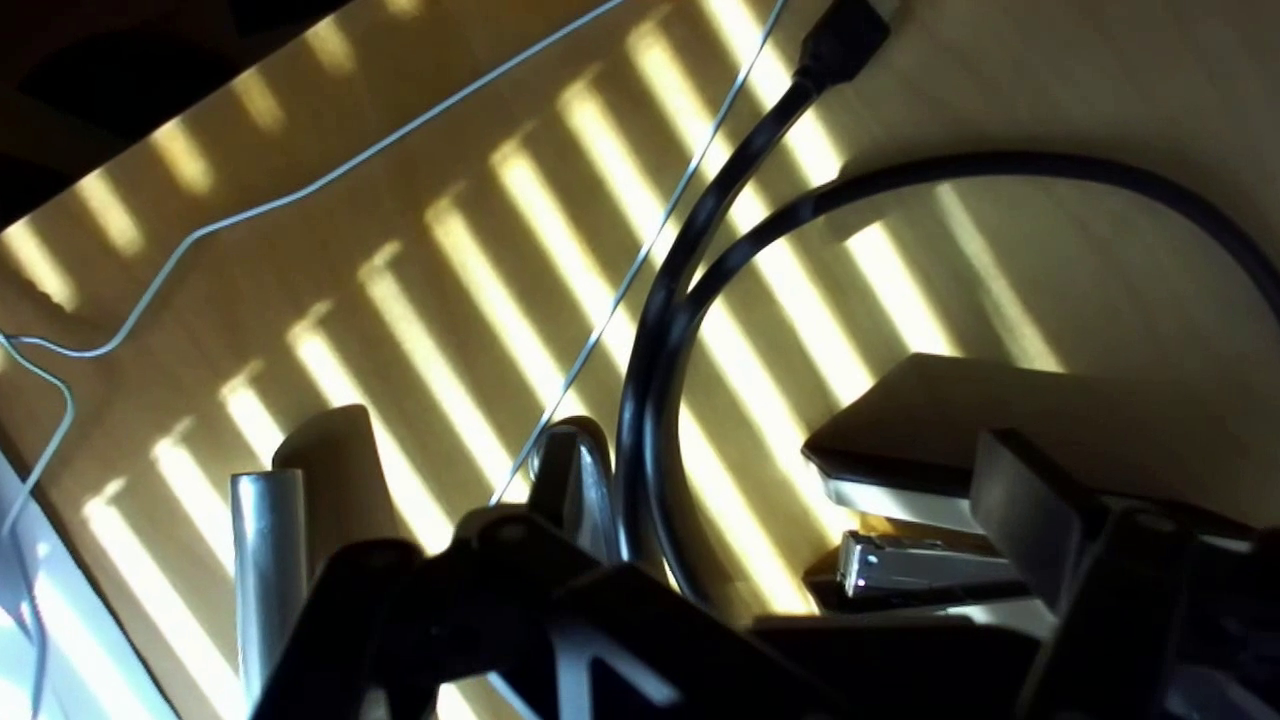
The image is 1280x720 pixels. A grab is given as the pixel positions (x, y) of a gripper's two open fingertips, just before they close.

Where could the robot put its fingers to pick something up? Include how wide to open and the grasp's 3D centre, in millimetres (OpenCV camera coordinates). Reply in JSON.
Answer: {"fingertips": [[856, 532], [871, 422]], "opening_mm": 36, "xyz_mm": [70, 36, 235]}

